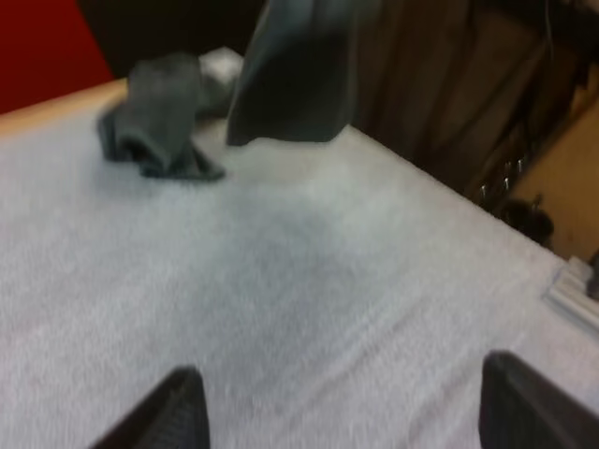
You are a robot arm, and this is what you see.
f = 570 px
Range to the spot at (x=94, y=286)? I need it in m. Approximately 0.439 m.
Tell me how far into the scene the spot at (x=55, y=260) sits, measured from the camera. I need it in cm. Approximately 44.8 cm.
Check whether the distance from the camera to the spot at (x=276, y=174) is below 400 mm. No.
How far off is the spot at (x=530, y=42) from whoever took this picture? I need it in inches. Approximately 38.2 in.
